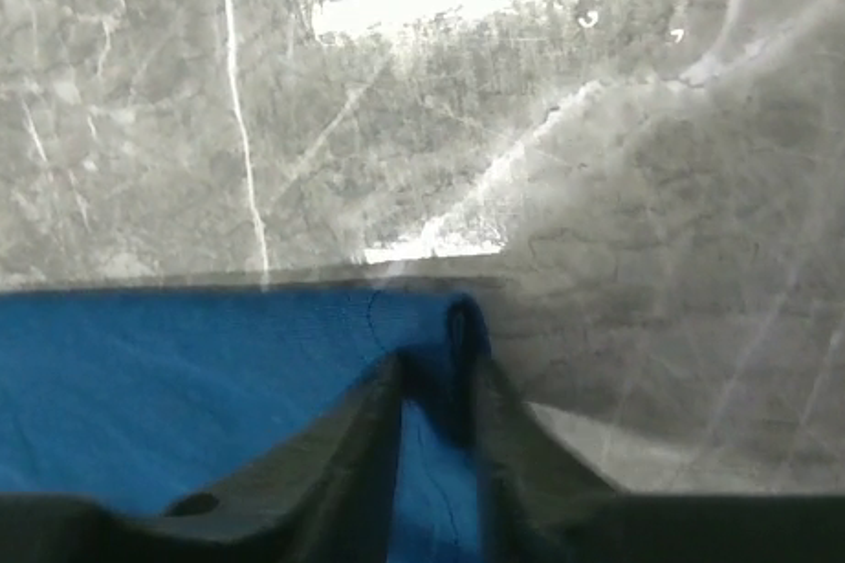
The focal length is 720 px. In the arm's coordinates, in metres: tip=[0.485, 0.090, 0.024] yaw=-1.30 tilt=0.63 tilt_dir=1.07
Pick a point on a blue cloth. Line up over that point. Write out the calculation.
Blue cloth: pixel (114, 397)
Going straight down, the gripper lands at: (441, 367)
Offset right in the image ≈ -0.117 m
Offset up in the image ≈ -0.046 m
Image right, in the arm's axes = (cos(yaw), sin(yaw)) = (cos(-1.30), sin(-1.30)) = (0.267, -0.964)
Image up, in the arm's axes = (-sin(yaw), cos(yaw)) = (0.964, 0.267)
Move = offset right × image right + offset up × image up = -0.117 × (0.267, -0.964) + (-0.046) × (0.964, 0.267) = (-0.076, 0.101) m
Goal = tip + move = (0.485, 0.090) + (-0.076, 0.101) = (0.409, 0.191) m
Distance to move = √((-0.076)² + 0.101²) = 0.126 m
Lined up to begin with (within 0.02 m)? 0.126 ≥ 0.02, so no
